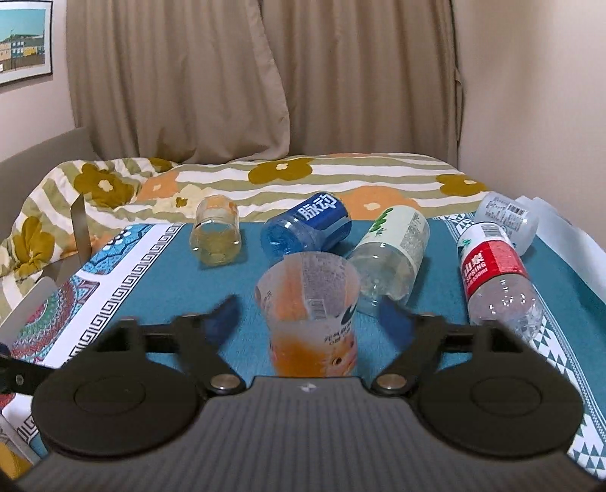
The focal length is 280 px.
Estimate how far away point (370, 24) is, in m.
1.091
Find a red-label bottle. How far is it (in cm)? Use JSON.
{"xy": [496, 276], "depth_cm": 17.9}
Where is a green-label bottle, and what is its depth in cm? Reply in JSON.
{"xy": [390, 257], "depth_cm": 22.2}
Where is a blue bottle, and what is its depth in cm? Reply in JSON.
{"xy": [307, 227], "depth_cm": 27.0}
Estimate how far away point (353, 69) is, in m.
1.207
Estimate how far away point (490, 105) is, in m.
0.925
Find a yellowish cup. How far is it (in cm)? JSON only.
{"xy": [216, 235], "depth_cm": 30.4}
